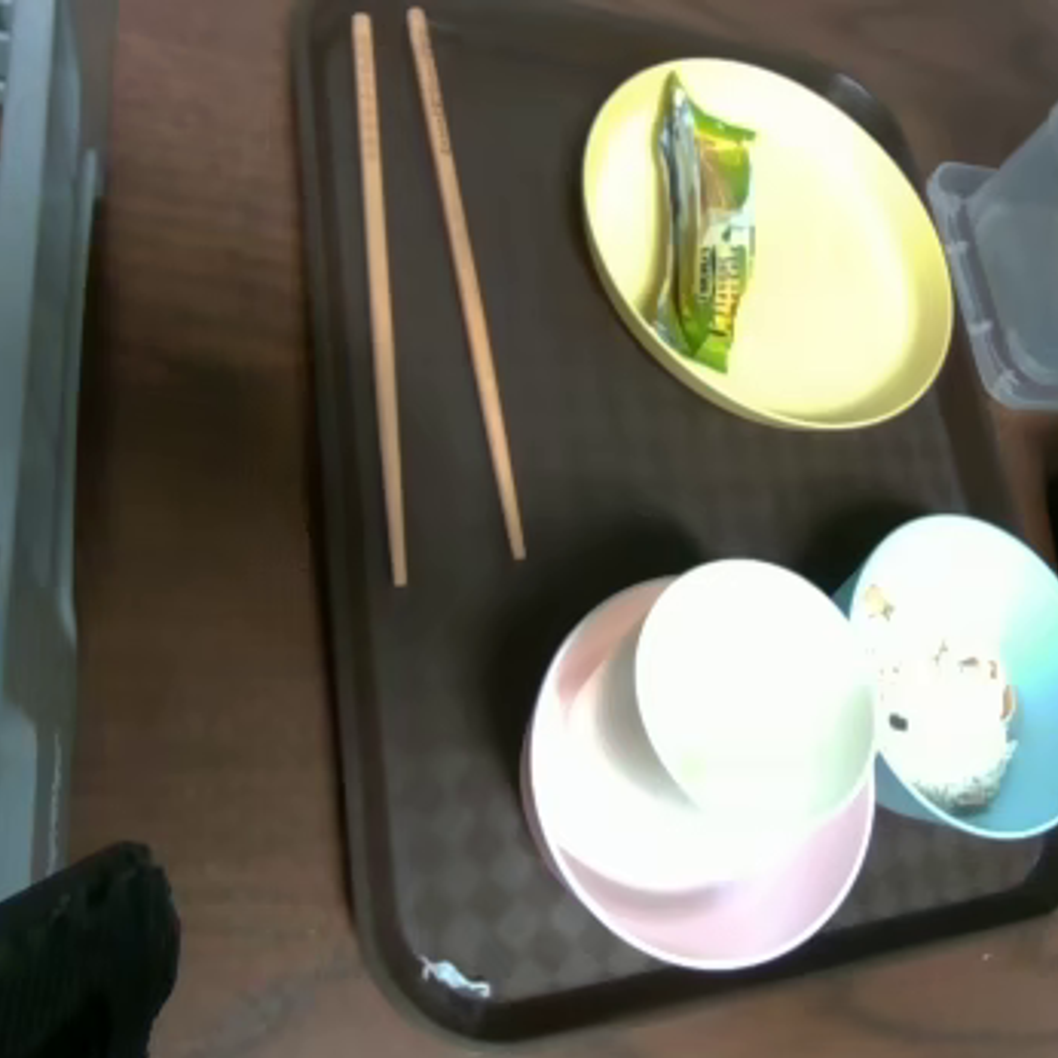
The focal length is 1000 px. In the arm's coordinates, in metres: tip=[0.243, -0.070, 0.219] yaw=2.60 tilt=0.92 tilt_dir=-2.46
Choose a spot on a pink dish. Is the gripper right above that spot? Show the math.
Pink dish: at (720, 928)
Where the gripper would land: (294, 936)
Error right in the picture ≈ 0.122 m
Error up in the picture ≈ 0.005 m
Picture right, in the arm's axes = (cos(yaw), sin(yaw)) = (cos(2.60), sin(2.60)) = (-0.857, 0.516)
Picture up, in the arm's axes = (-sin(yaw), cos(yaw)) = (-0.516, -0.857)
Move = error right × picture right + error up × picture up = 0.122 × (-0.857, 0.516) + 0.005 × (-0.516, -0.857) = (-0.107, 0.059) m
Target = tip + move = (0.243, -0.070) + (-0.107, 0.059) = (0.136, -0.011) m
Length of the move = √((-0.107)² + 0.059²) = 0.122 m
Lined up (within 0.02 m)? 0.122 ≥ 0.02, so no
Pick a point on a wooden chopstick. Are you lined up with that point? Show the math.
Wooden chopstick: at (503, 478)
Where the gripper would land: (294, 936)
Error right in the picture ≈ 0.052 m
Error up in the picture ≈ 0.155 m
Picture right, in the arm's axes = (cos(yaw), sin(yaw)) = (cos(2.60), sin(2.60)) = (-0.857, 0.516)
Picture up, in the arm's axes = (-sin(yaw), cos(yaw)) = (-0.516, -0.857)
Move = error right × picture right + error up × picture up = 0.052 × (-0.857, 0.516) + 0.155 × (-0.516, -0.857) = (-0.125, -0.106) m
Target = tip + move = (0.243, -0.070) + (-0.125, -0.106) = (0.118, -0.176) m
Length of the move = √((-0.125)² + (-0.106)²) = 0.164 m
Lined up (within 0.02 m)? 0.164 ≥ 0.02, so no
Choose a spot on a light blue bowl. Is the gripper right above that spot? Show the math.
Light blue bowl: at (952, 567)
Where the gripper would land: (294, 936)
Error right in the picture ≈ 0.239 m
Error up in the picture ≈ 0.145 m
Picture right, in the arm's axes = (cos(yaw), sin(yaw)) = (cos(2.60), sin(2.60)) = (-0.857, 0.516)
Picture up, in the arm's axes = (-sin(yaw), cos(yaw)) = (-0.516, -0.857)
Move = error right × picture right + error up × picture up = 0.239 × (-0.857, 0.516) + 0.145 × (-0.516, -0.857) = (-0.280, -0.001) m
Target = tip + move = (0.243, -0.070) + (-0.280, -0.001) = (-0.037, -0.071) m
Length of the move = √((-0.280)² + (-0.001)²) = 0.280 m
Lined up (within 0.02 m)? 0.280 ≥ 0.02, so no
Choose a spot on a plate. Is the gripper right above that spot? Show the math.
Plate: at (848, 304)
Where the gripper would land: (294, 936)
Error right in the picture ≈ 0.210 m
Error up in the picture ≈ 0.275 m
Picture right, in the arm's axes = (cos(yaw), sin(yaw)) = (cos(2.60), sin(2.60)) = (-0.857, 0.516)
Picture up, in the arm's axes = (-sin(yaw), cos(yaw)) = (-0.516, -0.857)
Move = error right × picture right + error up × picture up = 0.210 × (-0.857, 0.516) + 0.275 × (-0.516, -0.857) = (-0.322, -0.127) m
Target = tip + move = (0.243, -0.070) + (-0.322, -0.127) = (-0.079, -0.197) m
Length of the move = √((-0.322)² + (-0.127)²) = 0.346 m
Lined up (within 0.02 m)? 0.346 ≥ 0.02, so no
